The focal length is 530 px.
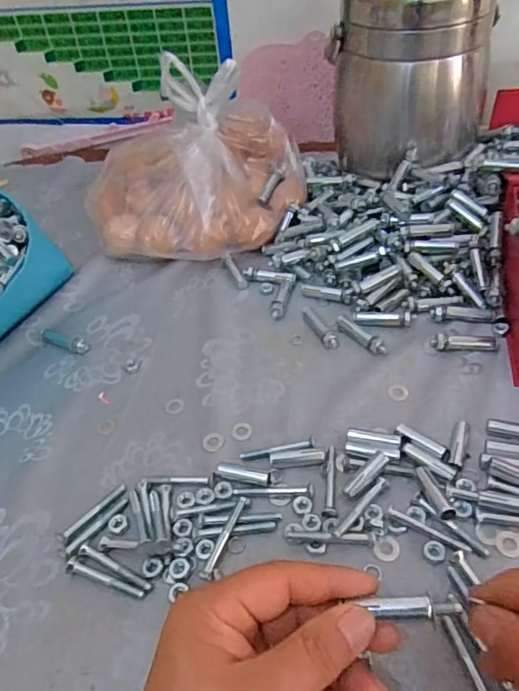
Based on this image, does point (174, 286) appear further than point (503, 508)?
Yes

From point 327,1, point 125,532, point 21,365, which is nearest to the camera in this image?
point 125,532

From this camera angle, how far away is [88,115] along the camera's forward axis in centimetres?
80.1

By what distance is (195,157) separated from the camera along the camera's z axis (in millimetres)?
524

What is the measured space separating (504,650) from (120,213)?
0.525m

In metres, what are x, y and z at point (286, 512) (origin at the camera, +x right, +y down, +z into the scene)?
(0.018, 0.113, 0.363)

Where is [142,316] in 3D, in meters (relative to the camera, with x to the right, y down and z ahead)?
(-0.116, -0.029, 0.531)

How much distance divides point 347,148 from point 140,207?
0.795 ft

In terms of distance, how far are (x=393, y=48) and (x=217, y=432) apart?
41.5 centimetres

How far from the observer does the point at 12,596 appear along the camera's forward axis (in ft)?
1.126

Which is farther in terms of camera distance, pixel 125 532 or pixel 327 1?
pixel 327 1

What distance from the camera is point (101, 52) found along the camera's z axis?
73.8 centimetres

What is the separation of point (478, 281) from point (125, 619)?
0.397 metres

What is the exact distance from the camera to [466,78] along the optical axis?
539 millimetres

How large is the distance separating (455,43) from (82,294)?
44.9 centimetres

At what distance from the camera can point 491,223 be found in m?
0.509

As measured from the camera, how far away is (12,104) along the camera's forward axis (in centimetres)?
80.3

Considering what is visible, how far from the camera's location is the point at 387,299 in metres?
0.503

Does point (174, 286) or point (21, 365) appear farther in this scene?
point (174, 286)

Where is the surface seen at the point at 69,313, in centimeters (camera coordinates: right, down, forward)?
(-19.5, -3.3, 54.7)

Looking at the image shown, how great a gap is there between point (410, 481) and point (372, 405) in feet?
0.234

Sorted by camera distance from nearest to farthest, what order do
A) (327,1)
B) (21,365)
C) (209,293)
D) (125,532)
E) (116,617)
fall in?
(116,617), (125,532), (21,365), (209,293), (327,1)

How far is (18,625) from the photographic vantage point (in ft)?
1.080
